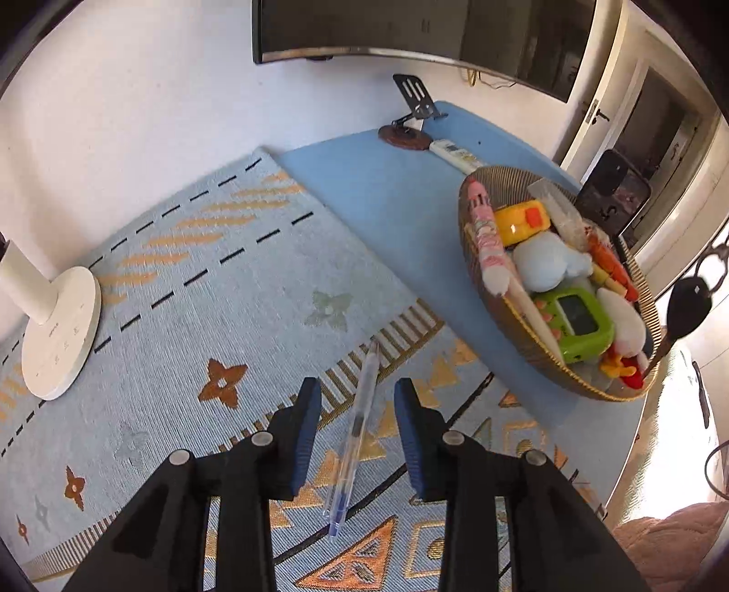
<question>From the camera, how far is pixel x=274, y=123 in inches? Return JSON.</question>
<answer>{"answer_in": 12.1}</answer>
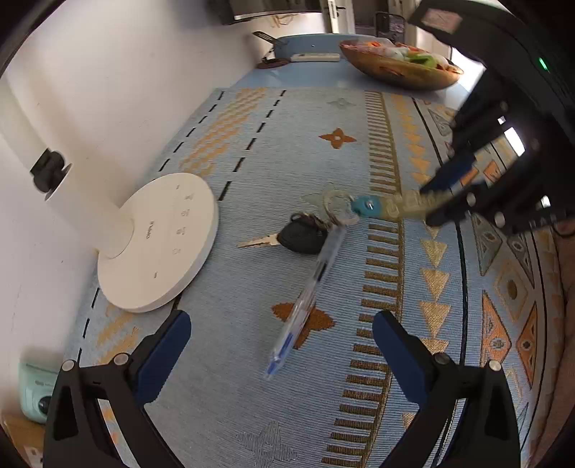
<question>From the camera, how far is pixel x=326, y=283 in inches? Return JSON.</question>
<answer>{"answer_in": 5.8}</answer>
